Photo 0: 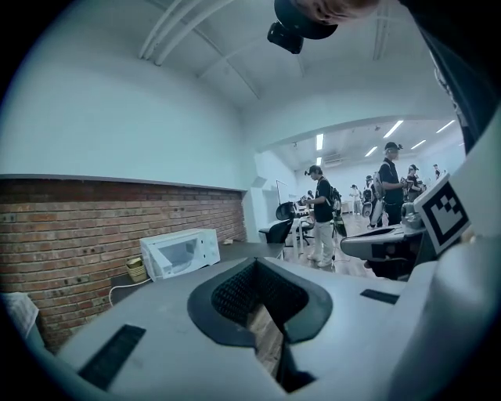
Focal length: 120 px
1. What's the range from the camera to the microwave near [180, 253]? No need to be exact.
The camera is 78 cm from the microwave near [180, 253].
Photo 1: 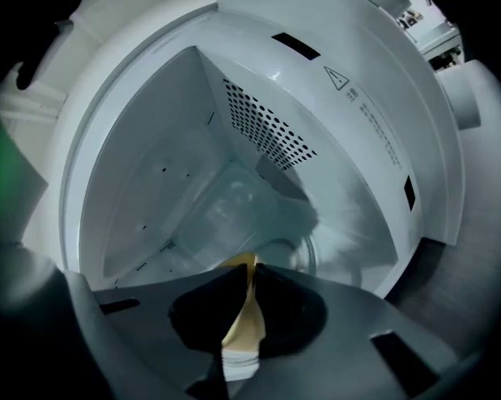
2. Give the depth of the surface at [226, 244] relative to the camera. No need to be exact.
Maybe 29 cm.
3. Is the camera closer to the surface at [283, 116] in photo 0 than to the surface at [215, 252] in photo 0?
nope
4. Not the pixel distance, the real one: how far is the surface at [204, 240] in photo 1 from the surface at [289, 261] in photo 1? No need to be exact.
Approximately 22 cm.
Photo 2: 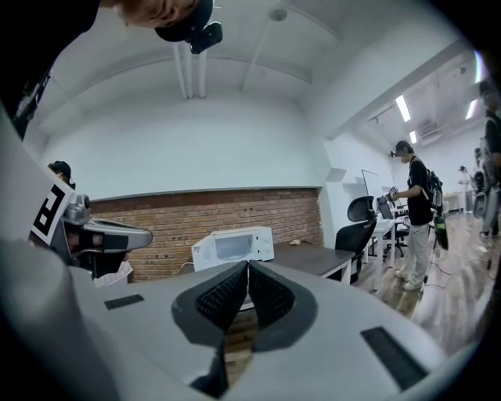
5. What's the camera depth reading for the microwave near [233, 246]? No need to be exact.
About 90 cm from the camera.
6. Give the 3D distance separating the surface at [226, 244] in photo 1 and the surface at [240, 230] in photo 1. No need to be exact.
It comes to 5 cm.
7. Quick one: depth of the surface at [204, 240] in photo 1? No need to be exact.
The surface at [204, 240] in photo 1 sits about 29 cm away.
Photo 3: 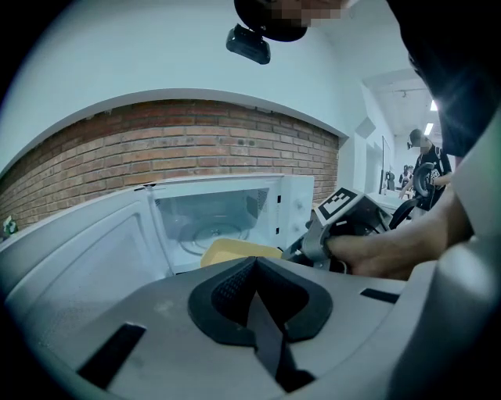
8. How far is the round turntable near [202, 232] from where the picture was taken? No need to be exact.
Roughly 42 cm from the viewpoint.
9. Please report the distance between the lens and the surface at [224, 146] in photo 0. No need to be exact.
Estimated at 156 cm.
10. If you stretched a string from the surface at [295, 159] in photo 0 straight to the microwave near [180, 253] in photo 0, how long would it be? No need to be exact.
They're about 530 cm apart.
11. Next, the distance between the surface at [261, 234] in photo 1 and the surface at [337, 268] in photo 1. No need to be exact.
Looks like 18 cm.
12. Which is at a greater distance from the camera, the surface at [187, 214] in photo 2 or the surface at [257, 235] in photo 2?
The surface at [187, 214] in photo 2 is the more distant one.
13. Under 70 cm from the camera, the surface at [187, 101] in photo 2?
nope
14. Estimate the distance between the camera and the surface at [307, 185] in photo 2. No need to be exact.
145 cm, roughly.
